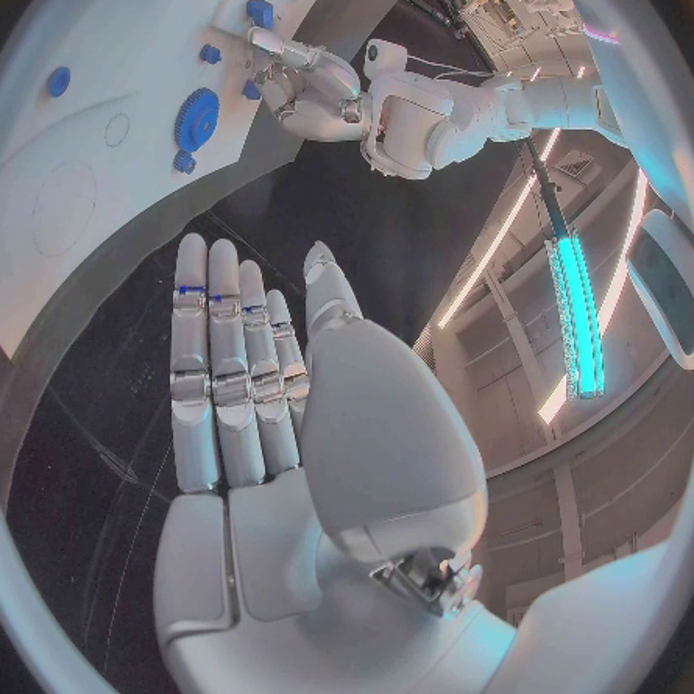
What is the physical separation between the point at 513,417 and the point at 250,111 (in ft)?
9.296

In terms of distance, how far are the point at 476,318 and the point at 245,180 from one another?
2.915 meters

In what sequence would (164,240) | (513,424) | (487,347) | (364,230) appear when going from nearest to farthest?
(164,240), (364,230), (513,424), (487,347)

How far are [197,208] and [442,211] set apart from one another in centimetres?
124.8

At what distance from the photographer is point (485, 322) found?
2460mm

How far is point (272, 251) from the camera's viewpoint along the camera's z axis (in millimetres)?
985

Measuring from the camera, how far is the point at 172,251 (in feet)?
2.007

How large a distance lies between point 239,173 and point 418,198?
1001 mm

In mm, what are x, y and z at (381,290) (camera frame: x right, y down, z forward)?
(209, -271, 1248)

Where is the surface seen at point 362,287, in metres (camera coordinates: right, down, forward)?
(0.093, -0.277, 1.211)

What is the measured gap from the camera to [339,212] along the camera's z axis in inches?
39.08

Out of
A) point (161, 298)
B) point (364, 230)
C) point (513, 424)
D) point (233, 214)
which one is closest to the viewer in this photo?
point (161, 298)

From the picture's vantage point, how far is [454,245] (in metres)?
1.206

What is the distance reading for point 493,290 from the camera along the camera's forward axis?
228.1 cm

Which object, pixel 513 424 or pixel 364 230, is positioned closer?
pixel 364 230

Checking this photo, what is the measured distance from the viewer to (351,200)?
3.199 ft

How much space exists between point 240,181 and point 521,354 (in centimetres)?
258.2

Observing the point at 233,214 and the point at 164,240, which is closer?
the point at 164,240

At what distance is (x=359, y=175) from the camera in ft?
2.997

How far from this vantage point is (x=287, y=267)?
41.26 inches

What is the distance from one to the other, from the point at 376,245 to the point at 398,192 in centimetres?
26.7

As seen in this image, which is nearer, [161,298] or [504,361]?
[161,298]

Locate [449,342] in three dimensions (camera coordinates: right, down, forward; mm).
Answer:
(1300, -40, 2490)
